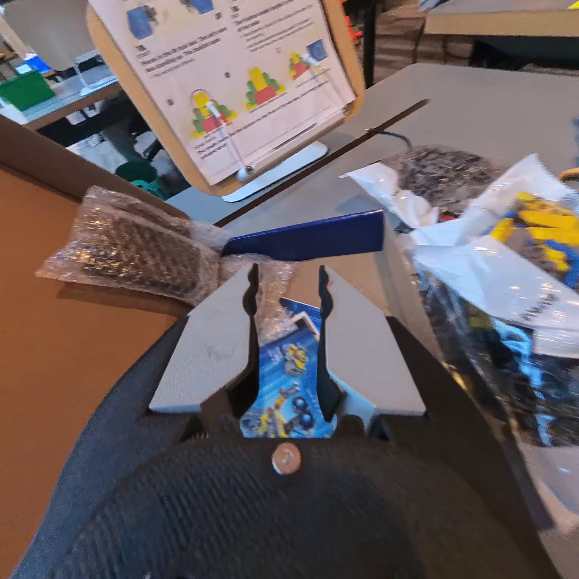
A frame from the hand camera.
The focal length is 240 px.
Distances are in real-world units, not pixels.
Input: Report the point-to-point distance between pixel column 16, row 497 and pixel column 4, row 54.
Output: about 688.4 centimeters
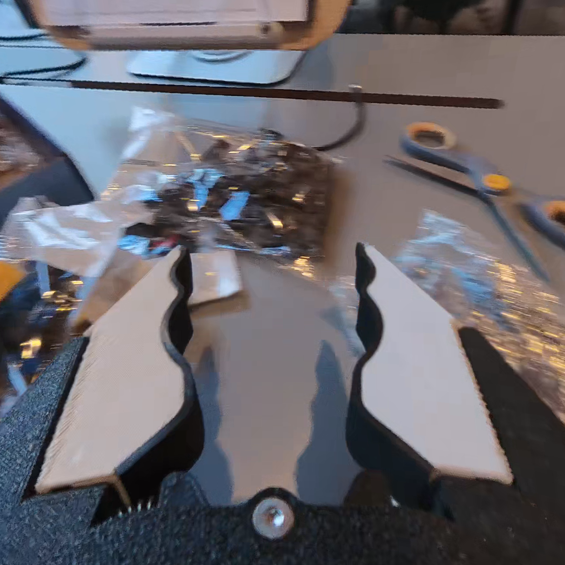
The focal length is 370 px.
Input: Report the point-to-point distance between pixel column 399, row 296 and pixel column 550, row 387.
Output: about 13.4 centimeters
